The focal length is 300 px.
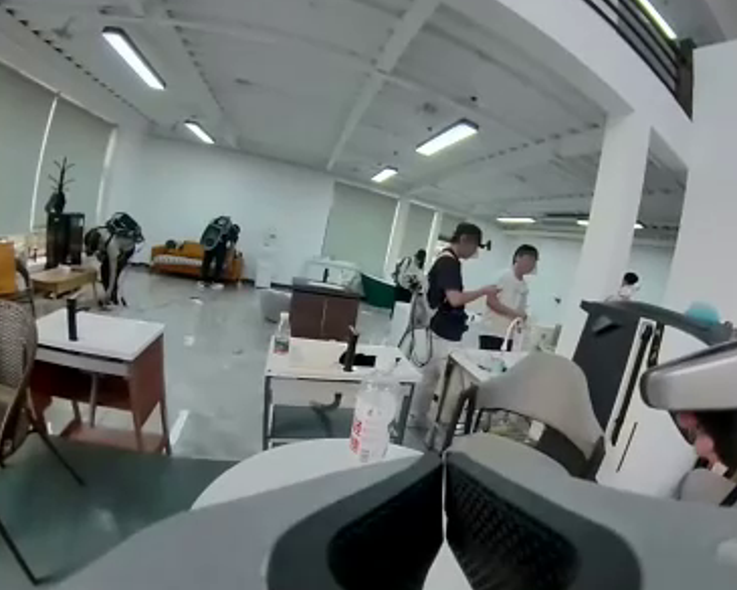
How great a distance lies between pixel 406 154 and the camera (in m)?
4.69

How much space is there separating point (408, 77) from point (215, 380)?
3.17 meters

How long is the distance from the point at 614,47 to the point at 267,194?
550.1 cm

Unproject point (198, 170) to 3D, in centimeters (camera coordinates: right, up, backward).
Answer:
(-313.6, 220.5, -529.5)

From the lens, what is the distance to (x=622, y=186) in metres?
1.46

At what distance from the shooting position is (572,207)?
4143 mm

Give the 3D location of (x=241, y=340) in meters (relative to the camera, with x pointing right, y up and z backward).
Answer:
(-1.487, -0.513, -3.573)

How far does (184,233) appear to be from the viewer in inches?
215.19

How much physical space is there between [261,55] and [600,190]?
10.728ft

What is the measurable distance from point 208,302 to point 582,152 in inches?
208.77

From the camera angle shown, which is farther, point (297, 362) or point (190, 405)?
point (190, 405)

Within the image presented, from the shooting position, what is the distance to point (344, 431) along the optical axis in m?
1.52

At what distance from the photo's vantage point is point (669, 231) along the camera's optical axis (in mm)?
3308

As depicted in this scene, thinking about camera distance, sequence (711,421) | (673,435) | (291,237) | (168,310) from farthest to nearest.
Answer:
1. (291,237)
2. (168,310)
3. (673,435)
4. (711,421)

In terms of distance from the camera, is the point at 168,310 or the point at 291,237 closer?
the point at 168,310

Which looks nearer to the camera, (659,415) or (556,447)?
(659,415)

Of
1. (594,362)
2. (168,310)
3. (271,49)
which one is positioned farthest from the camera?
(168,310)

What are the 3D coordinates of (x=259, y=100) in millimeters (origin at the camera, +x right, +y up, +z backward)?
(-1525, 2512, -3710)

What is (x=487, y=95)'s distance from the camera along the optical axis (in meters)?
2.41

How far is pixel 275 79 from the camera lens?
3096 millimetres

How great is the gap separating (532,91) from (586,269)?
5.482 feet

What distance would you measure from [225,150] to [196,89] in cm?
190.8

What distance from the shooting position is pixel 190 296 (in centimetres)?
479.0
